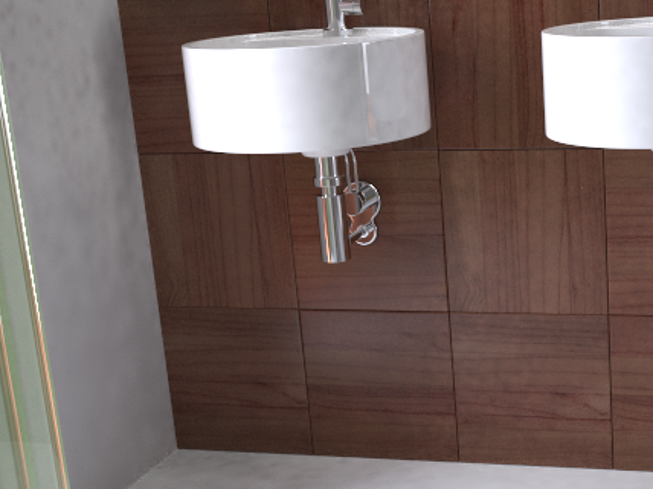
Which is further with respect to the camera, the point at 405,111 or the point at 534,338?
the point at 534,338

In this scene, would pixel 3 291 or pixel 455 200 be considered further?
pixel 455 200

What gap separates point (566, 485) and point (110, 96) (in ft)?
3.78

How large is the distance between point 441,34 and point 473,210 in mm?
332

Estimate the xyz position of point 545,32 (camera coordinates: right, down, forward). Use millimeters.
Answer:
(347, -337, 2153)

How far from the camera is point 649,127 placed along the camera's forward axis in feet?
6.55

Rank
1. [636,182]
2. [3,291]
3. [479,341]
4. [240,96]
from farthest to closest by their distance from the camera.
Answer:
1. [479,341]
2. [636,182]
3. [240,96]
4. [3,291]

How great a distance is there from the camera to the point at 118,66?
2.74 m

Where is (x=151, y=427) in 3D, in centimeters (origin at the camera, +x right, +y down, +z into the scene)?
(-36, 38, 284)

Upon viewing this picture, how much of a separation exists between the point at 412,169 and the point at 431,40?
245mm

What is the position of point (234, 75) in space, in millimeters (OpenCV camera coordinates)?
(-144, -269, 2231)

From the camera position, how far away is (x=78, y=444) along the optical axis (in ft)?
8.49

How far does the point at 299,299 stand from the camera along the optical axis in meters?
2.74

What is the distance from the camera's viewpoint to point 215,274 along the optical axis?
280 centimetres

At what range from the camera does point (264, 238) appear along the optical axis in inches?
108

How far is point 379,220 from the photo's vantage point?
2641 millimetres

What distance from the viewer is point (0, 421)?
111cm

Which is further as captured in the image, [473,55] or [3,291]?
[473,55]

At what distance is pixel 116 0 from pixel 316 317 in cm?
72

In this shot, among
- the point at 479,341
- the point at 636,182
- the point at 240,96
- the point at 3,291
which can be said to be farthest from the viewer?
the point at 479,341

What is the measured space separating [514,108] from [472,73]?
102 mm

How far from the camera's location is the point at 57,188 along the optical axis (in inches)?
100.0

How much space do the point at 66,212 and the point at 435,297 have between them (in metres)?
0.70
